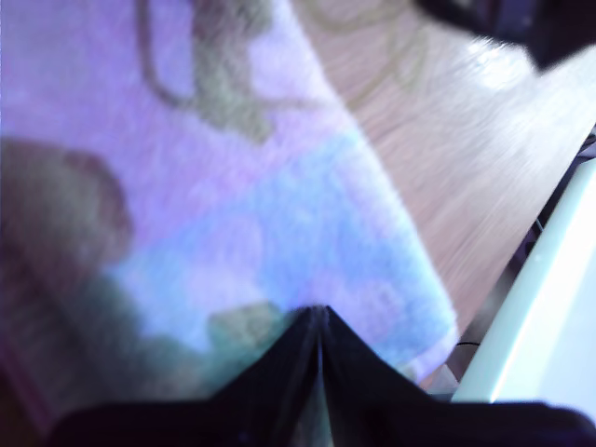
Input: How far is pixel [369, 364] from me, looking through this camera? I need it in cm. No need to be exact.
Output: 9
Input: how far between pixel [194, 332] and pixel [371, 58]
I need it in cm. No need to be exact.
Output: 15
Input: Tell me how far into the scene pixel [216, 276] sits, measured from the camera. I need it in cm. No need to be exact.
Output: 13
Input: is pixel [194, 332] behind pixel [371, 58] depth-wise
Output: no
